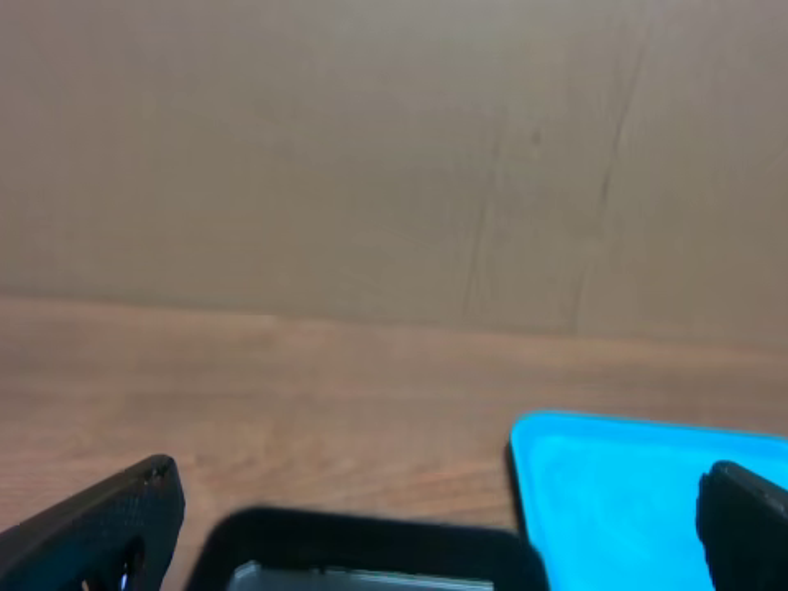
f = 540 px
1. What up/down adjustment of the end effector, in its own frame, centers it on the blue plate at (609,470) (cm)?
It's 25.5 centimetres down.
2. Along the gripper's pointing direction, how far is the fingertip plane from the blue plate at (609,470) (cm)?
26.6 centimetres or so.
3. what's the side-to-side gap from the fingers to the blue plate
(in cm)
Maybe 14.1 centimetres right.
